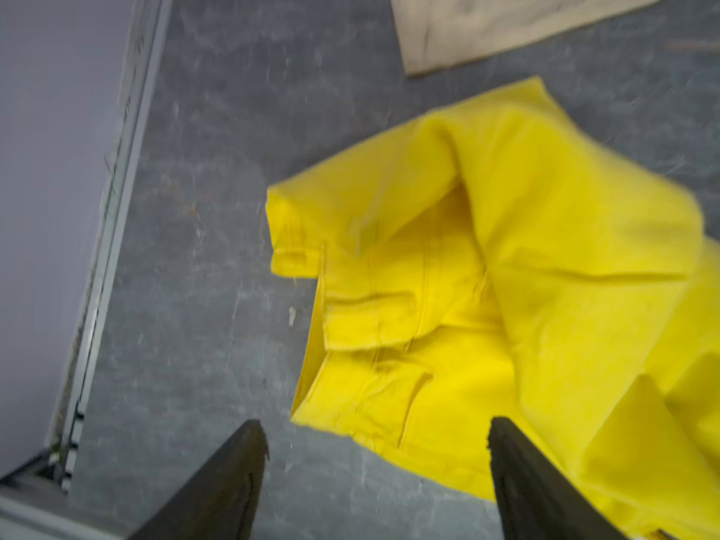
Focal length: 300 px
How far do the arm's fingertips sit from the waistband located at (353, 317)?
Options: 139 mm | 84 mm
84 mm

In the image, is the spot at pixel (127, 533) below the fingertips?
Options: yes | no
yes

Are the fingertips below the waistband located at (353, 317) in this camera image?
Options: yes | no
yes

